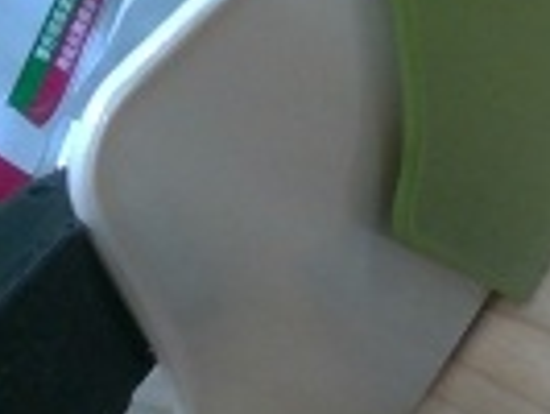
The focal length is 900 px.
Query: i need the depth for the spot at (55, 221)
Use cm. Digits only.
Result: 7.9
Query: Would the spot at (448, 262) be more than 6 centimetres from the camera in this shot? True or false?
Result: true
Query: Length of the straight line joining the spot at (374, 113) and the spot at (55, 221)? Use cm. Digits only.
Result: 4.5
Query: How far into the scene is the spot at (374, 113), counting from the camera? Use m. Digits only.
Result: 0.110
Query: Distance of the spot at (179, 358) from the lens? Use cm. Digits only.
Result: 9.3
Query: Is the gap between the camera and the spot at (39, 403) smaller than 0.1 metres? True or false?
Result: true
